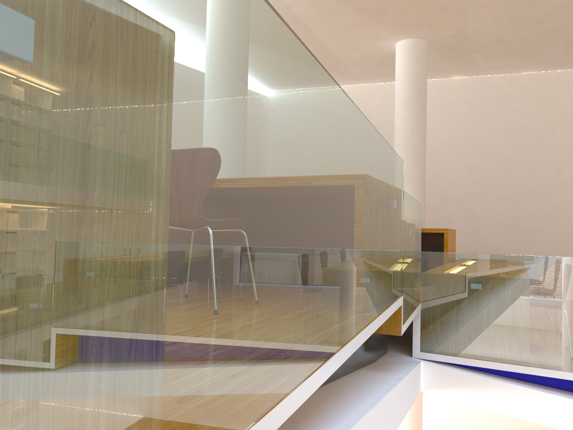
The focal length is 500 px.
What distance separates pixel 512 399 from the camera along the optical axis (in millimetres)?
3446

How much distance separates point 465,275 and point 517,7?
3.76 meters

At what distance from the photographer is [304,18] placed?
20.6ft

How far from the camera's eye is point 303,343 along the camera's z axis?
1131 mm

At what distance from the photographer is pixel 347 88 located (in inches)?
349

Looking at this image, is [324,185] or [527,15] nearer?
[324,185]

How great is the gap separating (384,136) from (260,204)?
797 centimetres

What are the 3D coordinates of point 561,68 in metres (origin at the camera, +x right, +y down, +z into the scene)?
(4.10, -2.18, 7.40)

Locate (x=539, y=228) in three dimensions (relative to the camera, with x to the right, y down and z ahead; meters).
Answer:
(3.82, 0.21, 7.49)

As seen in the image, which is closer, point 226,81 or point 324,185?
point 226,81

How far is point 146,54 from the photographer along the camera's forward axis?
0.57m

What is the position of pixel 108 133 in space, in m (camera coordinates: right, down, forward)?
(-0.18, -0.08, 0.51)

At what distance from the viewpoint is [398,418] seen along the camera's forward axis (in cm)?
246

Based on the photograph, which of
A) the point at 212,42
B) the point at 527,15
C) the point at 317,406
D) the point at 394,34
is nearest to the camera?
the point at 212,42

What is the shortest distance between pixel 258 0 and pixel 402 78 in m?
6.24

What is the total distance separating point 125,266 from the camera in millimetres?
540

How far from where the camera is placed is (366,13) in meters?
6.03

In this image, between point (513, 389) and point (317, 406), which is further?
point (513, 389)

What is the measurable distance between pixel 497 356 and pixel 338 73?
19.0 ft

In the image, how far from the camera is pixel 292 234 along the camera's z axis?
3.47 feet

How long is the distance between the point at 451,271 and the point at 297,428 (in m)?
2.64

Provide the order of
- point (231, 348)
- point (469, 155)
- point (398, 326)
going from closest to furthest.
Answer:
point (231, 348) → point (398, 326) → point (469, 155)

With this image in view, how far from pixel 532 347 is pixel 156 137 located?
140 inches
